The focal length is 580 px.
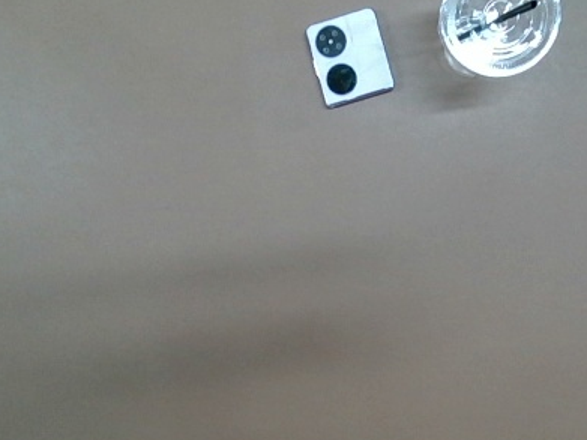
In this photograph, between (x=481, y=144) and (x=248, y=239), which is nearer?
(x=481, y=144)

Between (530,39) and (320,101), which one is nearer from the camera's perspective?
(530,39)

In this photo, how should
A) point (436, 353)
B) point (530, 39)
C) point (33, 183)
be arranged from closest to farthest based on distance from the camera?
point (530, 39) < point (436, 353) < point (33, 183)

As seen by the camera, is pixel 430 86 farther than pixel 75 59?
No

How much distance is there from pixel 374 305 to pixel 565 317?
21.5 centimetres

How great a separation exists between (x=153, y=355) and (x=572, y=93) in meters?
0.55

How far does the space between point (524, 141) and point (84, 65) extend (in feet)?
1.59

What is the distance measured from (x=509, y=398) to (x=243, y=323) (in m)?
0.32

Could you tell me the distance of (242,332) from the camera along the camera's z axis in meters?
0.68

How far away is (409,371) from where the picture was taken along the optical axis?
65.2 cm

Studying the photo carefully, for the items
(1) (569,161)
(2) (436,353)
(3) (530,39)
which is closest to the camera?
(3) (530,39)

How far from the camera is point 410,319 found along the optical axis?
2.116 feet

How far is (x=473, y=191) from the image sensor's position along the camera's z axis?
2.033ft

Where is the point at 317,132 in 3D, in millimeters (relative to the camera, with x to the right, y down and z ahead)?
(27, -94, 638)

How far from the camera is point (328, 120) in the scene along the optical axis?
2.083 ft

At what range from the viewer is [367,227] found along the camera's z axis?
2.103 feet

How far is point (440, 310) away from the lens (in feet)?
2.10

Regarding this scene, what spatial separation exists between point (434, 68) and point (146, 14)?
12.35 inches

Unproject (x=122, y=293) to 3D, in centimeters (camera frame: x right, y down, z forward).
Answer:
(-19.6, 8.6, 69.1)

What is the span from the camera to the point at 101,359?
0.70 metres

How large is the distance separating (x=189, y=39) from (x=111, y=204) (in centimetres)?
20.2

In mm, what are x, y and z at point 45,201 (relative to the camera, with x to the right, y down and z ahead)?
(-279, -19, 691)

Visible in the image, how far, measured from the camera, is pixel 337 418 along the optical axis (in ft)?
2.20
